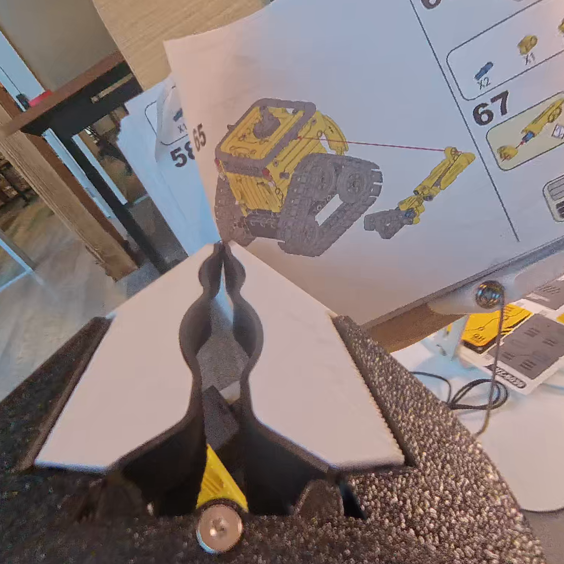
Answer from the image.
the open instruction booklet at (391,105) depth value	14.5 cm
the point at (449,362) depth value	32.9 cm
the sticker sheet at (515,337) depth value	31.8 cm
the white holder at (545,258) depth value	16.1 cm
